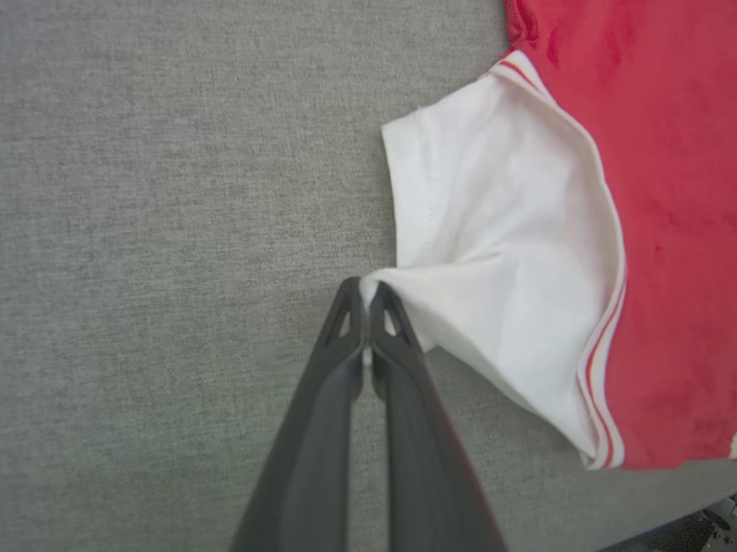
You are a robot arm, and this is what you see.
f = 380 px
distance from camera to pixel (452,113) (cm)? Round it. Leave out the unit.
14

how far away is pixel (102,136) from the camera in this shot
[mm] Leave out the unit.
117

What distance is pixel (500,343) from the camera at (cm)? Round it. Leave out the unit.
13

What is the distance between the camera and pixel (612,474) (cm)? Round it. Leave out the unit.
16

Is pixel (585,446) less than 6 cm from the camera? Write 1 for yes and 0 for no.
0

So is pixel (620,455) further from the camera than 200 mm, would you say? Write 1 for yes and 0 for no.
0

